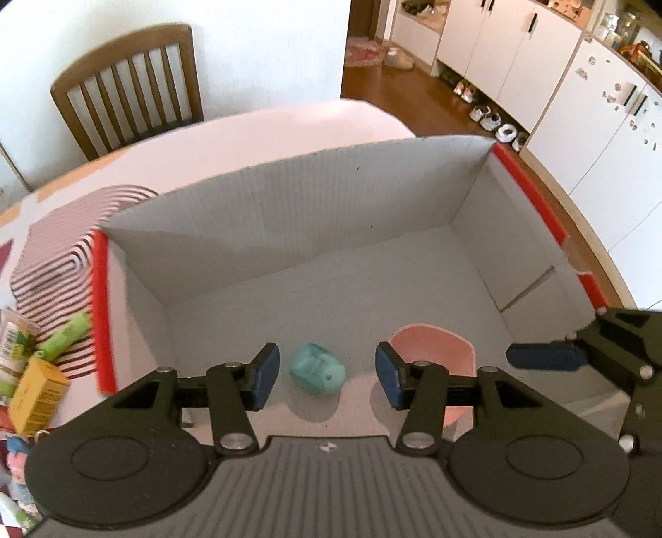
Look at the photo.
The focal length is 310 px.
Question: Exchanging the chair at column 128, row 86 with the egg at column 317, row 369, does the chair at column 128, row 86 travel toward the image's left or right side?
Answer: Right.

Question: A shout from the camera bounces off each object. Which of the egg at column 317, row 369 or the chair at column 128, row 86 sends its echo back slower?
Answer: The chair.

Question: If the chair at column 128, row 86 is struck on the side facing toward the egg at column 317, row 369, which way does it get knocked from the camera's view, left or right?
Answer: Left.

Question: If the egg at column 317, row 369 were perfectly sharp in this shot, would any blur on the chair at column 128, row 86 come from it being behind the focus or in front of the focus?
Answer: Behind the focus.

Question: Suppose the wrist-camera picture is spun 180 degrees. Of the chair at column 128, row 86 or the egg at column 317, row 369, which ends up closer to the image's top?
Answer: The egg.

